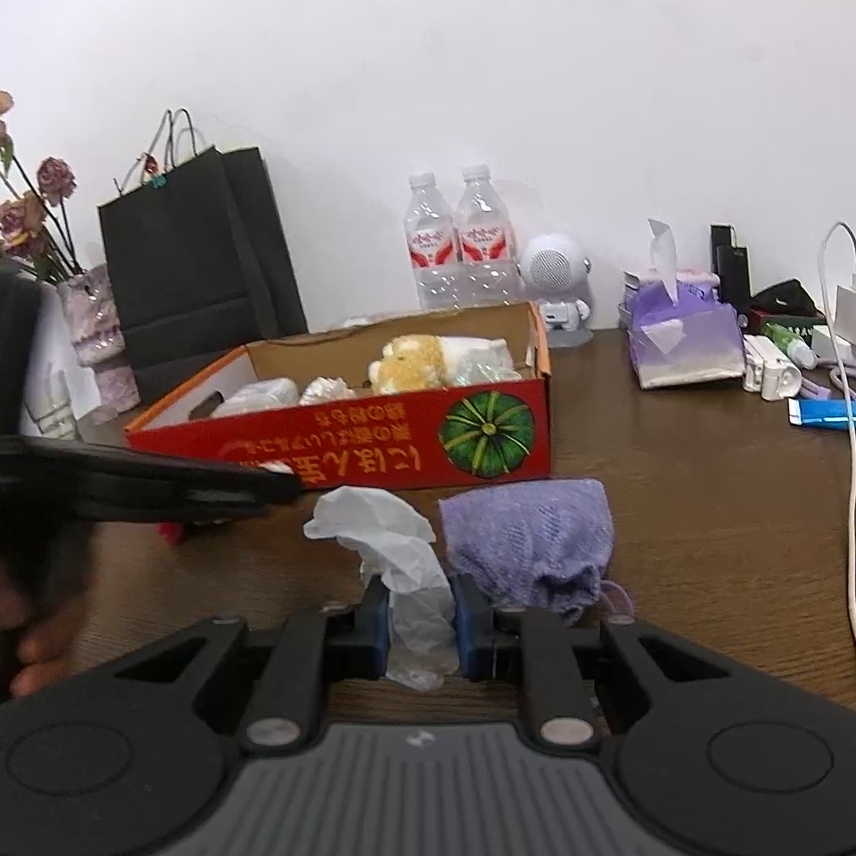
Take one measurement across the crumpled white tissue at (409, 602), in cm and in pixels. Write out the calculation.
Actual size ~ 5.9 cm
Edges: (342, 486), (452, 675)
Size in pixels = sqrt((452 - 342)**2 + (675 - 486)**2) = 219 px
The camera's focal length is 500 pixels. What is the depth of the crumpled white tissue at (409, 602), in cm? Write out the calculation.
Depth = focal length * actual size / size in pixels = 500 * 5.9 / 219 = 13.5 cm
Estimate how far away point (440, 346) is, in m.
0.451
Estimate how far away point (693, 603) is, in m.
0.202
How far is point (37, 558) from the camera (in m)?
0.141
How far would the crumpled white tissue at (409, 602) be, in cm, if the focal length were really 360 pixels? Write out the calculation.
Depth = focal length * actual size / size in pixels = 360 * 5.9 / 219 = 9.7 cm
